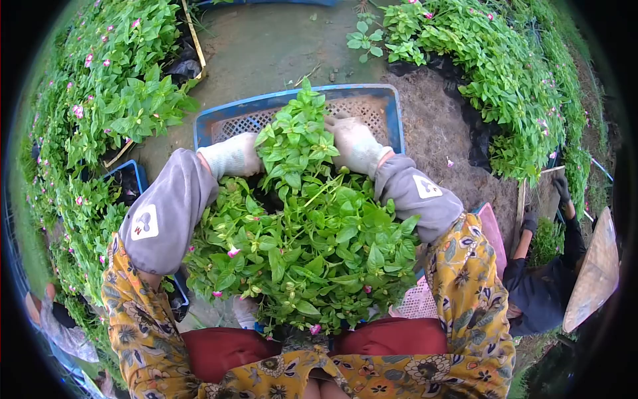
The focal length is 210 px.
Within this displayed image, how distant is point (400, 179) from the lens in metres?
0.28

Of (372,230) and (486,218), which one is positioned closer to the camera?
(372,230)

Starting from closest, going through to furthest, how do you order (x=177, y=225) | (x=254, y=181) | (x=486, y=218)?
(x=177, y=225) → (x=254, y=181) → (x=486, y=218)

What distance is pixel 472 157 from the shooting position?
0.44 metres

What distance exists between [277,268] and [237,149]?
0.17m

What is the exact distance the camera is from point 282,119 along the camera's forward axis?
0.869 ft

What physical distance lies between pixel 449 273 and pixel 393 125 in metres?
0.29

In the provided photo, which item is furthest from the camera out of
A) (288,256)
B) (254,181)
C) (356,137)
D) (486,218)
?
(486,218)

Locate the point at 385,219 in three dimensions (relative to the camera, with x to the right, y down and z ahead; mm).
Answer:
(82, 30, 233)

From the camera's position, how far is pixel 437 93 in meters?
0.43

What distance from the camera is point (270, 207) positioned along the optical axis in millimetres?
375

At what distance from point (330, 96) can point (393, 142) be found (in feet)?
0.52

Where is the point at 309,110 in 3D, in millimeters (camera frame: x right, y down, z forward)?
(-10, -120, 276)

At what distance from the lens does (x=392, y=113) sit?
363 mm

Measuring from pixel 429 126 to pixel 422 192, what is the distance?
282 mm

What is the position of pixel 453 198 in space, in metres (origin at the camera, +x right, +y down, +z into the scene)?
(0.199, 0.006, 0.249)

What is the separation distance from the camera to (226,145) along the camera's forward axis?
26.0 centimetres

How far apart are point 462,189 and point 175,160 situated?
0.67m

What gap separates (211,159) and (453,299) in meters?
0.37

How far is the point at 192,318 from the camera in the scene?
497 mm

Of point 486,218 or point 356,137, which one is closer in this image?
point 356,137

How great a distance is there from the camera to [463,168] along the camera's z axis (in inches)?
18.45

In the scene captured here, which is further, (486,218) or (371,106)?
(486,218)
